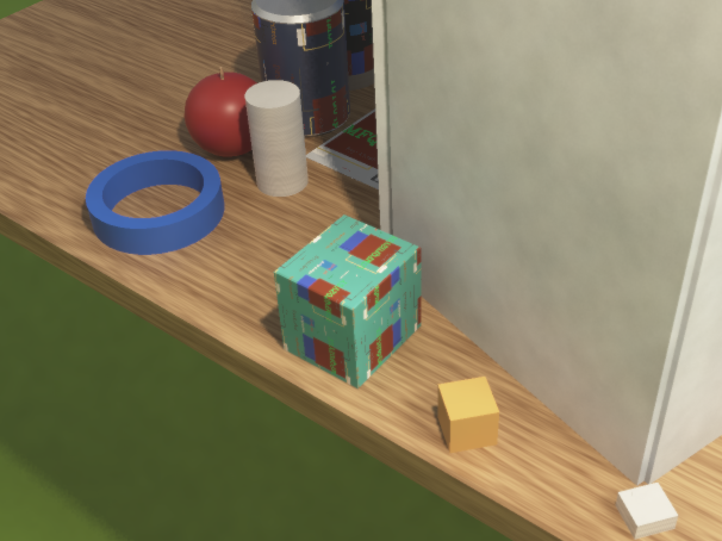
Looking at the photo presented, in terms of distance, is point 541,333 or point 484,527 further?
point 484,527

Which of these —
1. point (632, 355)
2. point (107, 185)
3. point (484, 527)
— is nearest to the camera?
point (632, 355)

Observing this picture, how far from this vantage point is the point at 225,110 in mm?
760

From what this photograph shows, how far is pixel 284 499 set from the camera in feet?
4.31

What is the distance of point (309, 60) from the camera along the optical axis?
773mm

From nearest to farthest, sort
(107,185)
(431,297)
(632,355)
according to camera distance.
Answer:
(632,355)
(431,297)
(107,185)

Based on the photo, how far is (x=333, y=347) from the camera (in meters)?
0.59

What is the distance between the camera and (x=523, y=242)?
0.54 metres

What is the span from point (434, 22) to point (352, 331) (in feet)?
0.59

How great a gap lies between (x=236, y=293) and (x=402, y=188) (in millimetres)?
140

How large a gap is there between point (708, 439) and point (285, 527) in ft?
2.69

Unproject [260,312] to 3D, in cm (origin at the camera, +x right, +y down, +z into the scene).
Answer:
(-6.8, 2.9, 65.9)

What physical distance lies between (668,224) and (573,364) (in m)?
0.13

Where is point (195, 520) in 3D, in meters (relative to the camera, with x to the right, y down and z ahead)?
(-0.219, 0.331, 1.294)

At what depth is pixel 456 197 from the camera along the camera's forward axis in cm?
57.4

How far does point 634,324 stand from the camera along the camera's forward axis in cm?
48.2

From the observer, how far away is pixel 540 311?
1.799 feet

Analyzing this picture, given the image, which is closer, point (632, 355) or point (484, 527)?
point (632, 355)

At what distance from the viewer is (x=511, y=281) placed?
0.56 metres

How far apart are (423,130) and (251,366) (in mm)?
189

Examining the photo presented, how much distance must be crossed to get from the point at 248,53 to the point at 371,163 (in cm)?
22.9

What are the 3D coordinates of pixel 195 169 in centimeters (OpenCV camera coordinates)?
(-12.7, -7.8, 75.4)

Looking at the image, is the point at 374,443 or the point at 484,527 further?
the point at 484,527
